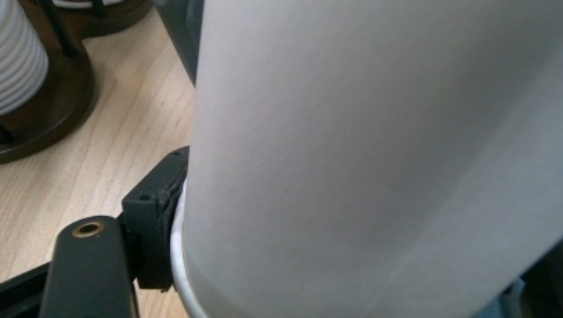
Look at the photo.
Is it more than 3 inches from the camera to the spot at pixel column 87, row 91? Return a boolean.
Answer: True
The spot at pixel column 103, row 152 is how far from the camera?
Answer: 7.0 inches
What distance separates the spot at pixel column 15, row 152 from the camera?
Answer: 6.2 inches
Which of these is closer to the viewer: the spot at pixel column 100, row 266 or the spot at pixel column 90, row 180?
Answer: The spot at pixel column 100, row 266
